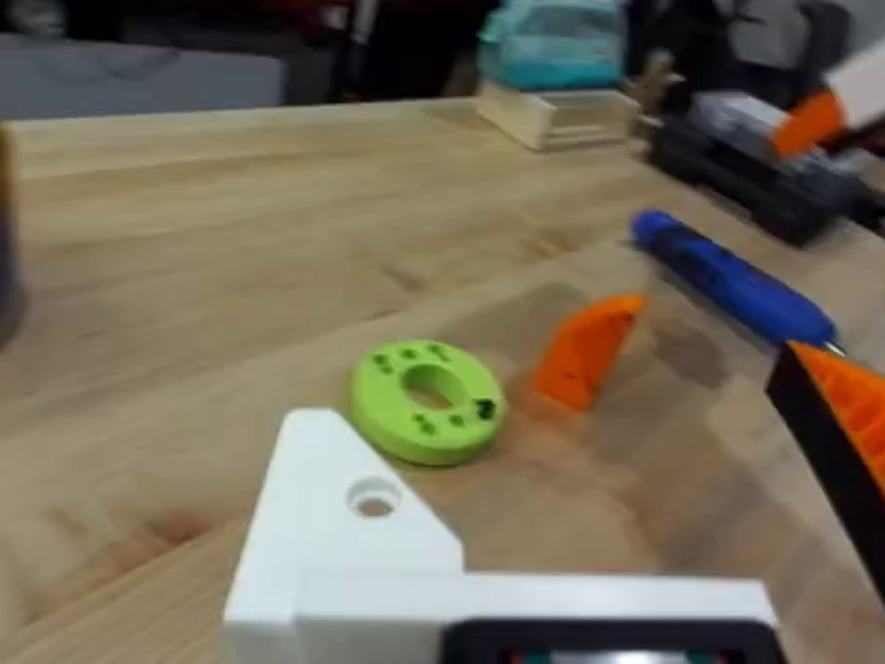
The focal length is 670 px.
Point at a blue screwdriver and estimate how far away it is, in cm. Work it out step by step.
Pixel: (766, 305)
Edge pixels: (632, 224), (839, 351)
Span in pixels = sqrt((839 - 632)**2 + (351 - 224)**2) = 243 px
Actual span ~ 21.1 cm
Distance from the camera = focal length * actual span / span in pixels = 670 * 21.1 / 243 = 58.2 cm
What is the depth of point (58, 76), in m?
1.34
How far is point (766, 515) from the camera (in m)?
0.41
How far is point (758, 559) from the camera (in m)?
0.38
